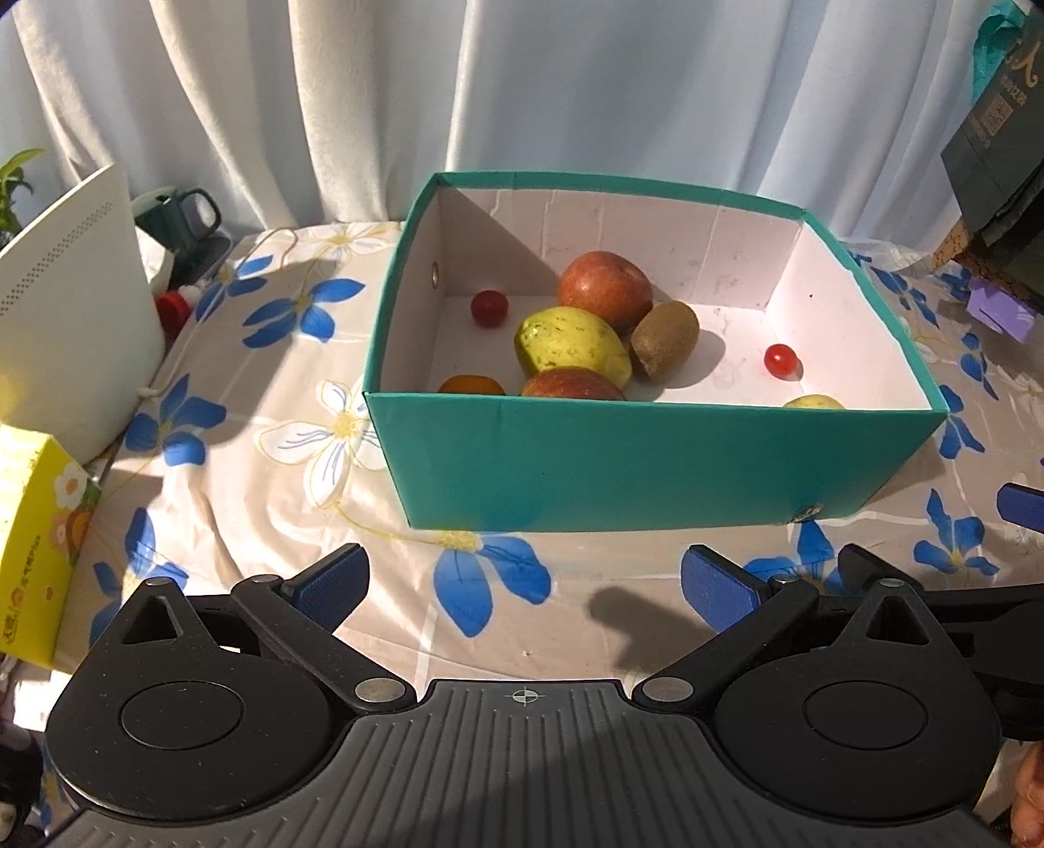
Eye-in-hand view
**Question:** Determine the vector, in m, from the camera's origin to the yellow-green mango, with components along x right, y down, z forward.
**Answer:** (0.027, -0.048, 0.267)

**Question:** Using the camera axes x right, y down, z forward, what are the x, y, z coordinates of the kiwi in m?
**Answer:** (0.090, -0.057, 0.295)

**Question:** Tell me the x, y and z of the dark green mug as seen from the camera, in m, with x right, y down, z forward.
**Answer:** (-0.356, -0.225, 0.392)

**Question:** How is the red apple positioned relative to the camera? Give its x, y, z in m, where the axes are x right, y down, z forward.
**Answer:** (0.053, -0.096, 0.303)

